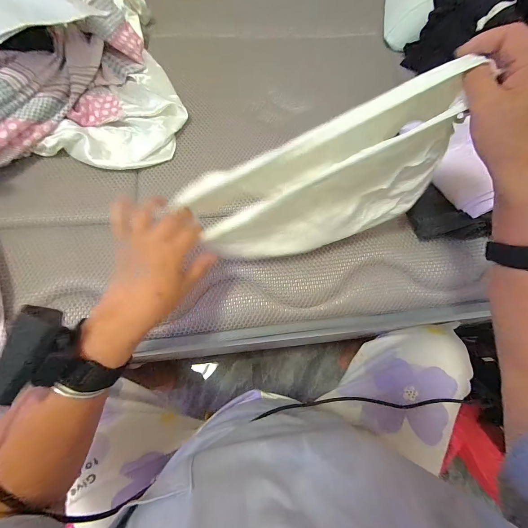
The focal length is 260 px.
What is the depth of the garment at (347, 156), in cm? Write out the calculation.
Edges: (171, 205), (489, 59)
Actual size ≈ 38.7 cm
Size in the image = √((489 - 171)² + (205 - 59)²) = 350 px
Depth = focal length × actual size / size in the image = 260 × 38.7 / 350 = 28.7 cm
